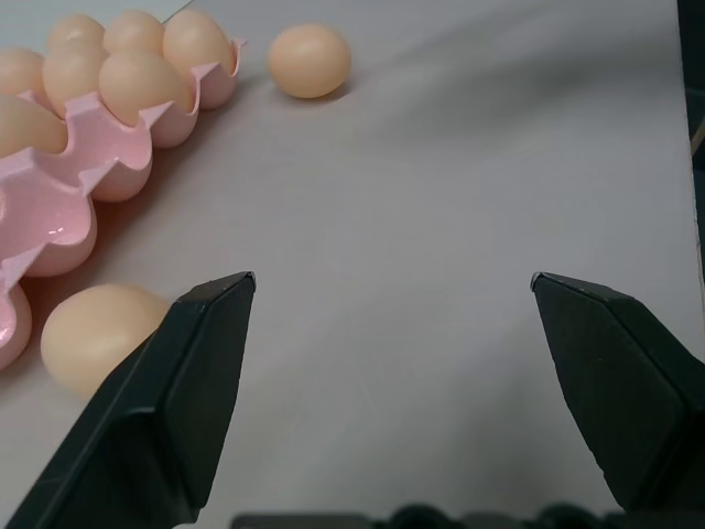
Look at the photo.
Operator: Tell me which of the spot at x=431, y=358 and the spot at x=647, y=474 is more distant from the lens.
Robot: the spot at x=431, y=358
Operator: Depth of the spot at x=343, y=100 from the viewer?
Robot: approx. 256 millimetres
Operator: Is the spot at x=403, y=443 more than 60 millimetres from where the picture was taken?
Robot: yes
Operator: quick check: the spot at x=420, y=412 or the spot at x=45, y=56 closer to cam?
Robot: the spot at x=420, y=412
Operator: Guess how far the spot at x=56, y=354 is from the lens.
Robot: approx. 133 millimetres
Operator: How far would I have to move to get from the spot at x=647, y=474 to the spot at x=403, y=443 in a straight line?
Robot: approx. 69 millimetres
